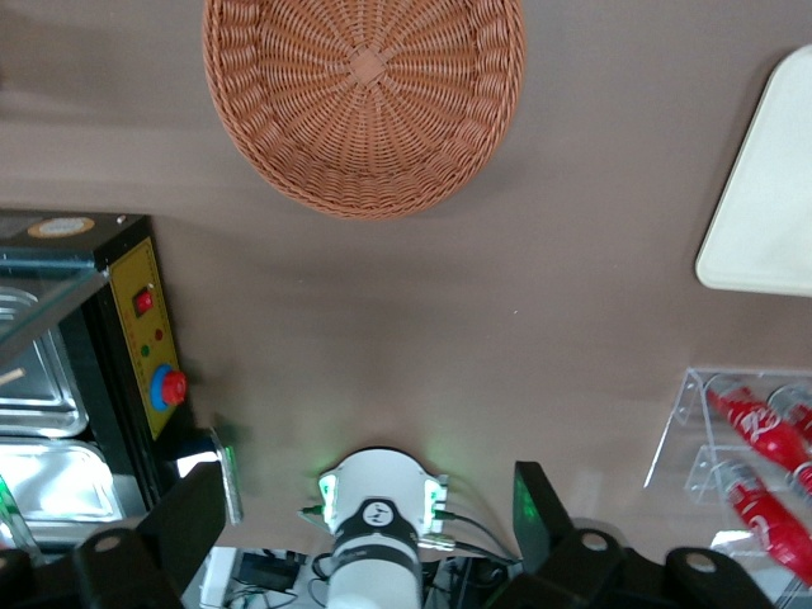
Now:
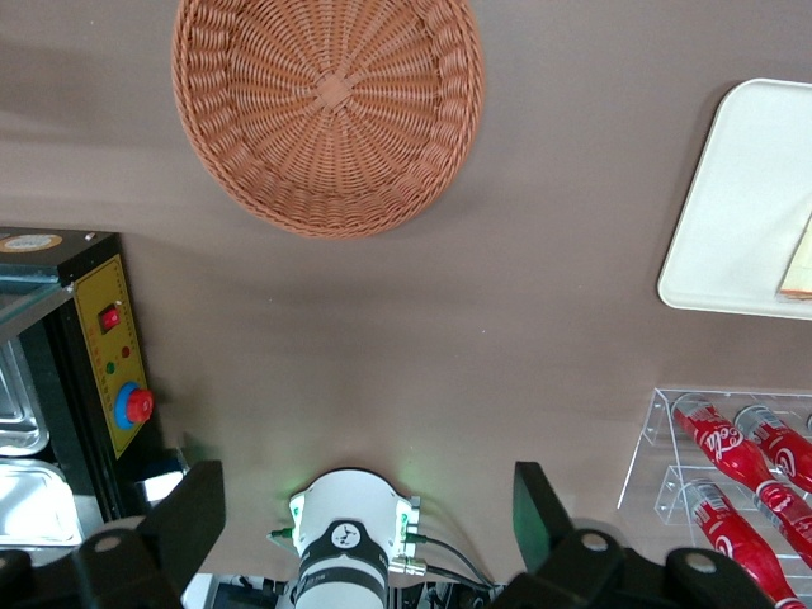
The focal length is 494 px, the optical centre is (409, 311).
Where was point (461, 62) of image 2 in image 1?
[501, 34]
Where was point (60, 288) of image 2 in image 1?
[96, 273]
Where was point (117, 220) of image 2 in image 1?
[147, 202]
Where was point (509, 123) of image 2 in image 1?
[547, 98]
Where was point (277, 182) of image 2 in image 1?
[308, 161]
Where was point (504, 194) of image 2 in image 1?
[540, 172]
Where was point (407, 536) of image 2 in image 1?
[436, 513]
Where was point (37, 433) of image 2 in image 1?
[76, 414]
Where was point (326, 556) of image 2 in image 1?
[360, 533]
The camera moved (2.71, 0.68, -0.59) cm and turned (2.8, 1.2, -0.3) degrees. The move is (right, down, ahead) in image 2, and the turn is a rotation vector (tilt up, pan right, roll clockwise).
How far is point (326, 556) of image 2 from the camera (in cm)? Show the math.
Match in image 1: (360, 533)
Lens distortion: small
Without the rotation = (360, 533) rotated by (-2.8, -1.2, 0.3) degrees = (347, 563)
Parallax in x = 347 − 326 = 21 px
Pixels from centre = 347 − 409 = -62 px
Depth = (focal length × move right − pixels from centre × move ahead) ÷ parallax = (494 × 2.71 − (-62) × (-0.59)) ÷ 21 = (1338.74 − 36.58) ÷ 21 = 1302.16 ÷ 21 = 62.0 cm
